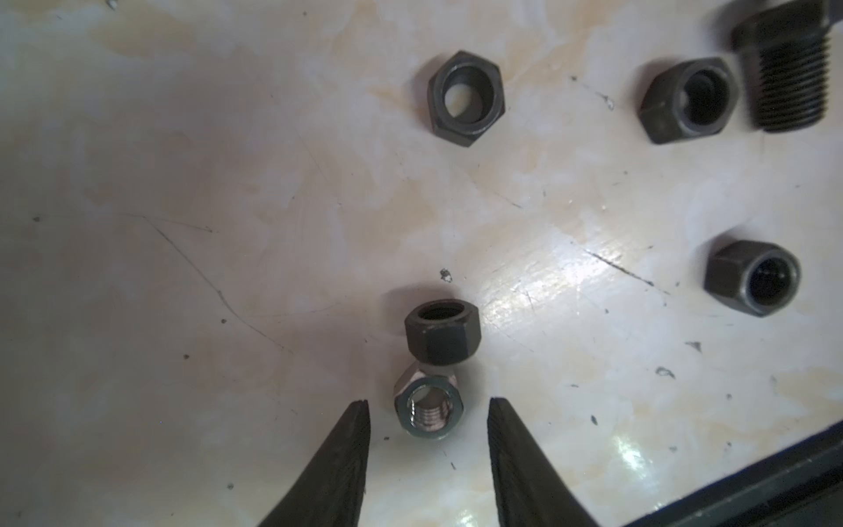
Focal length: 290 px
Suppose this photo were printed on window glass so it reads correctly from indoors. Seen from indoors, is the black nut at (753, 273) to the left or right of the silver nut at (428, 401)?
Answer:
right
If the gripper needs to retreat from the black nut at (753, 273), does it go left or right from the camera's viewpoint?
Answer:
left
